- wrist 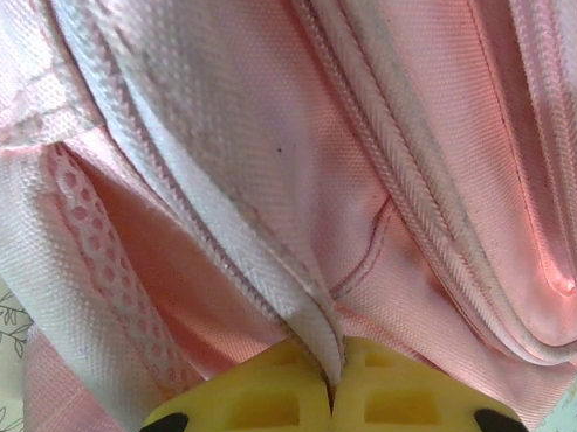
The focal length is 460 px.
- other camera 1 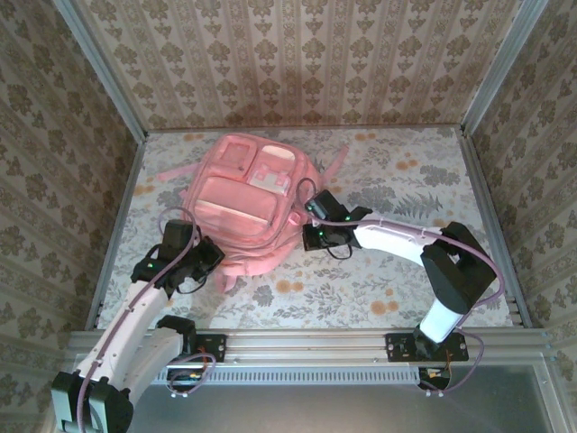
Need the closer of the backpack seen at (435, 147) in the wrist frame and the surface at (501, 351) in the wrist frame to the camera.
backpack seen at (435, 147) in the wrist frame
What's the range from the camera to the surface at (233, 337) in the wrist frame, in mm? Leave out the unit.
98
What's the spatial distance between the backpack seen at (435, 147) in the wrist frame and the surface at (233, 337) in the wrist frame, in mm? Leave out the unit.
57
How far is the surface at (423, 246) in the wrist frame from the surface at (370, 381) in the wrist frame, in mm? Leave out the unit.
37
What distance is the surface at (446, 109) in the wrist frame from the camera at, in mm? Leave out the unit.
88
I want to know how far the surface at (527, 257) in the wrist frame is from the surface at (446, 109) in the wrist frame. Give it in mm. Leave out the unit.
50
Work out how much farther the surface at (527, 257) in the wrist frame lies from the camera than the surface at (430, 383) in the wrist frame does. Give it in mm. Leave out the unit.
42
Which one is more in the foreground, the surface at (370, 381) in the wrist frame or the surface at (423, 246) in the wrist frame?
surface at (370, 381) in the wrist frame
